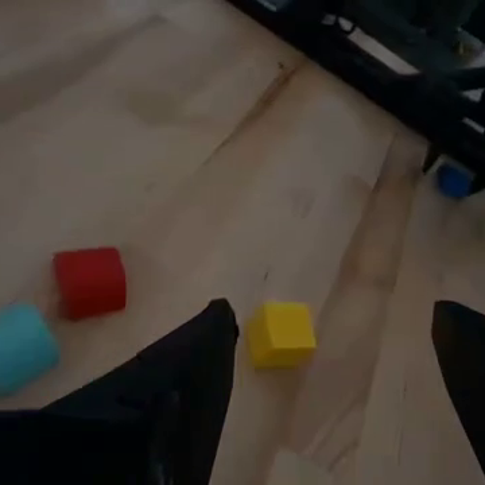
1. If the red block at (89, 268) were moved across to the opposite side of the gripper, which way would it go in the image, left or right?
Right
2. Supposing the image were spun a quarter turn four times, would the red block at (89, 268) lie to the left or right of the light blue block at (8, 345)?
Right
